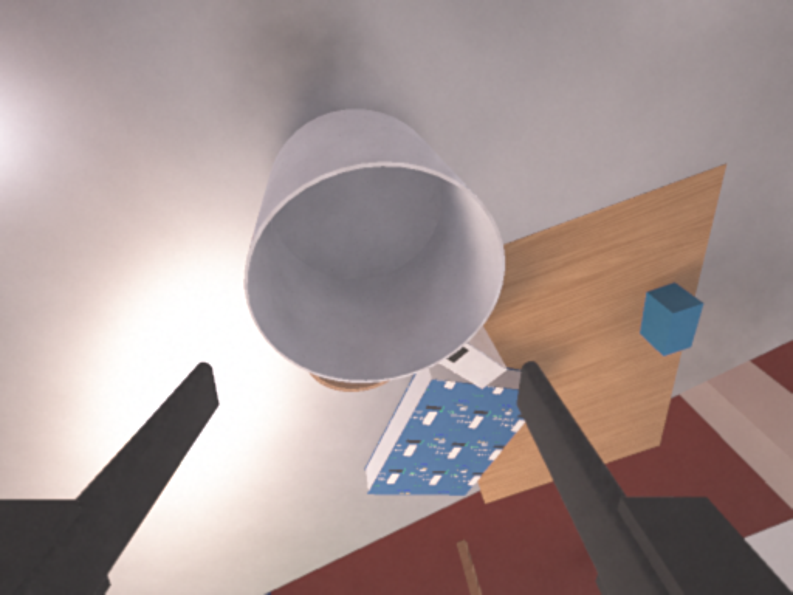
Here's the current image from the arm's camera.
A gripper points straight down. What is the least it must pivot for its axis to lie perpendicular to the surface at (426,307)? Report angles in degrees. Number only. 90
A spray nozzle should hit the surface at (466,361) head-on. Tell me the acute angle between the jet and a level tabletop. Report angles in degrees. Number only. 90
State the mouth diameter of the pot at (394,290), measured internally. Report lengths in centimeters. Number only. 11.6
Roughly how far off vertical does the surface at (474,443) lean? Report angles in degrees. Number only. 90
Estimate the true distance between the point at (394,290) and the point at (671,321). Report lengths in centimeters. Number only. 25.5
